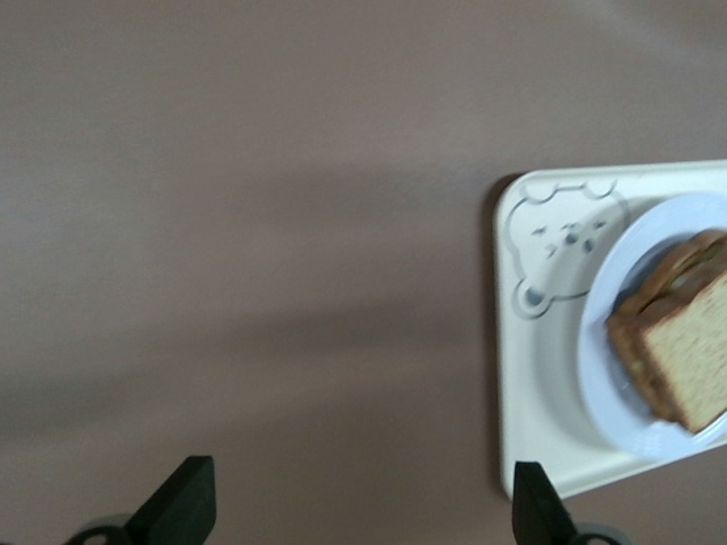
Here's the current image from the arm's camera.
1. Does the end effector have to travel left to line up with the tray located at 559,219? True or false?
false
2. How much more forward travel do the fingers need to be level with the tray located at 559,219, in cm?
23.4 centimeters
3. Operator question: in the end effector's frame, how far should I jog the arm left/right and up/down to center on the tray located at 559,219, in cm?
right by 13.5 centimeters, up by 10.1 centimeters
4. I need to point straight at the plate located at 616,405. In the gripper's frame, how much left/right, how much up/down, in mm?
right by 182 millimeters, down by 44 millimeters
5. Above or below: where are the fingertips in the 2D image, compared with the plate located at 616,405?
below
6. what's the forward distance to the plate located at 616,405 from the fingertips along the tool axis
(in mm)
231 millimeters
